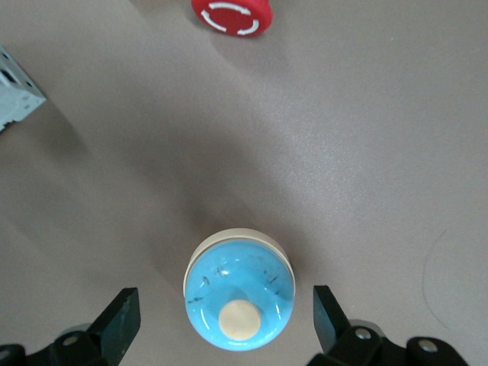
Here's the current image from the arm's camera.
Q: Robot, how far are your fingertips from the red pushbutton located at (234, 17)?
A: 14.1 cm
